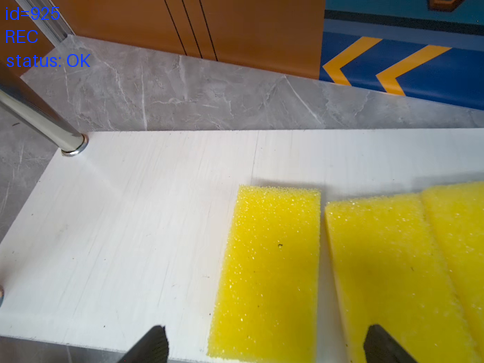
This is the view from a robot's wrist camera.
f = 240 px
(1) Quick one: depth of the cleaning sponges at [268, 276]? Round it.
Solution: 6 inches.
